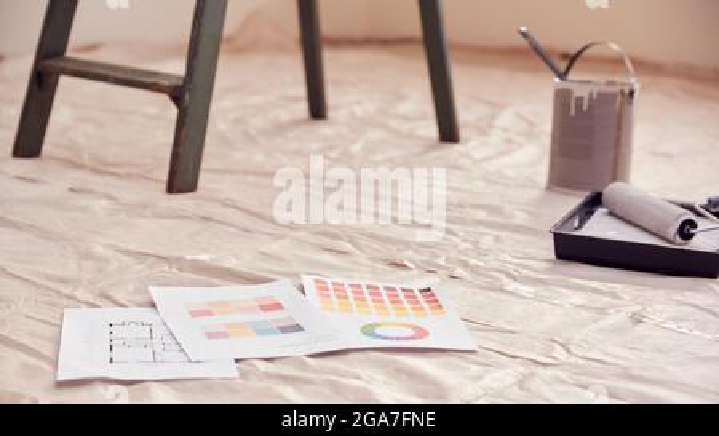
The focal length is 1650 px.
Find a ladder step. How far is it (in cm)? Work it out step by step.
Pixel: (114, 74)
Opposite edges: (40, 63), (182, 85)
Apparent size = √((182 - 40)² + (85 - 63)²) = 144 px
Actual size ≈ 29.4 cm
Distance = focal length · actual size / apparent size = 1650 · 29.4 / 144 = 336.9 cm
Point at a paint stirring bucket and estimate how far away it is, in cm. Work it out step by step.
Pixel: (591, 128)
Opposite edges: (580, 190), (609, 43)
Apparent size = √((609 - 580)² + (190 - 43)²) = 150 px
Actual size ≈ 29.4 cm
Distance = focal length · actual size / apparent size = 1650 · 29.4 / 150 = 323.4 cm
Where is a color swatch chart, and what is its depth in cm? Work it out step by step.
Pixel: (246, 321)
Opposite edges: (158, 310), (341, 334)
Apparent size = √((341 - 158)² + (334 - 310)²) = 185 px
Actual size ≈ 28.6 cm
Distance = focal length · actual size / apparent size = 1650 · 28.6 / 185 = 255.1 cm
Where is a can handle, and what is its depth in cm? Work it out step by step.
Pixel: (603, 43)
Opposite edges: (572, 55), (633, 64)
Apparent size = √((633 - 572)² + (64 - 55)²) = 62 px
Actual size ≈ 11.9 cm
Distance = focal length · actual size / apparent size = 1650 · 11.9 / 62 = 316.7 cm
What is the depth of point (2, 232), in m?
3.00
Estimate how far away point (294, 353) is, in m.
2.49
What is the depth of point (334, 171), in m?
3.46
